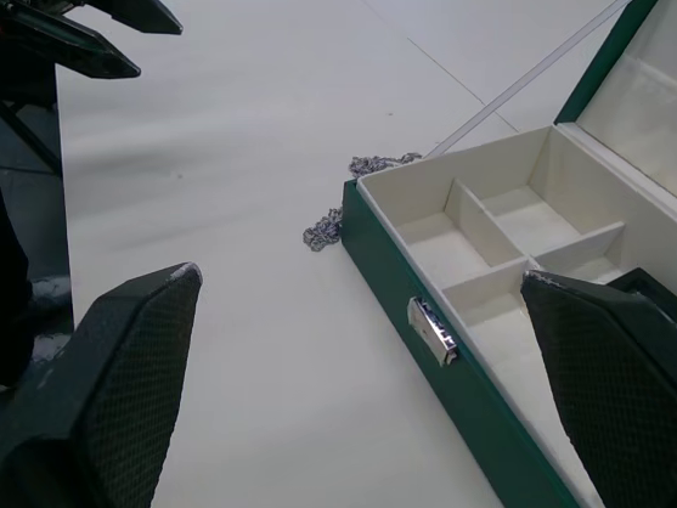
[request] Of the two, the surface at (x=411, y=195) and the surface at (x=44, y=374), which one is farther back?
[reply] The surface at (x=411, y=195).
[request] What distance separates the surface at (x=609, y=131) from the surface at (x=99, y=258)? No need to be exact.
[reply] Around 14 inches.
[request] How far apart are the surface at (x=44, y=374) and the surface at (x=206, y=191) in real space, point to point? No need to be exact.
[reply] Around 13 inches.
[request] What's the depth to the surface at (x=396, y=440)? No need to be exact.
[reply] Around 10 inches.
[request] Along the viewing direction, how far away is the surface at (x=487, y=486)? No need to be exact.
[reply] Around 9 inches.
[request] Quick one: depth of the surface at (x=609, y=131)? No need to be exact.
[reply] Around 13 inches.
